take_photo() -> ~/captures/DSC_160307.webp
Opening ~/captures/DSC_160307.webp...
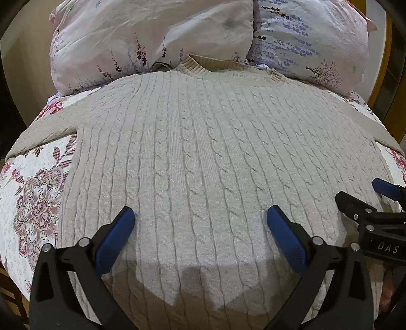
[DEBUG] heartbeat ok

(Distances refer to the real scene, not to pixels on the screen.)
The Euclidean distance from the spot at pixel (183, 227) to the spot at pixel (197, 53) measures 30.7 cm.
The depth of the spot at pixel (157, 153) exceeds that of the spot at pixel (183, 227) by 3.8 cm.
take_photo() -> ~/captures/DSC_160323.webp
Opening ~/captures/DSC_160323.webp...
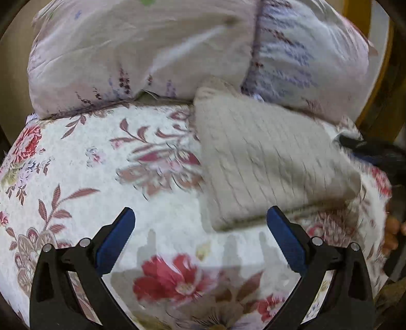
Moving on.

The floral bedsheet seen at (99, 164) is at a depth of 18.2 cm.
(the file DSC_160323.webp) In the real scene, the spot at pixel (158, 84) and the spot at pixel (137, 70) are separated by 4.8 cm, point to point.
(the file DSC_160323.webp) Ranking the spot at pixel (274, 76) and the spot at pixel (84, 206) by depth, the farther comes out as the spot at pixel (274, 76).
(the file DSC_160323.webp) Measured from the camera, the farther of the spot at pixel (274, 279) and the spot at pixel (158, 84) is the spot at pixel (158, 84).
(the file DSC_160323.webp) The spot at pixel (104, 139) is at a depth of 21.3 cm.
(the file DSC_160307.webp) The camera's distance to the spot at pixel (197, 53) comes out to 26.0 cm.
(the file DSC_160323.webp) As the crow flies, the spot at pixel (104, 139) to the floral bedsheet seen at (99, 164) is 5.2 cm.
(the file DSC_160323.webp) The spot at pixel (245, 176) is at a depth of 16.1 cm.
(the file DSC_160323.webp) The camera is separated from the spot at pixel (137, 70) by 22.7 cm.
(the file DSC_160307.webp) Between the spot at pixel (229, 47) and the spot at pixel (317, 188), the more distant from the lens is the spot at pixel (229, 47).
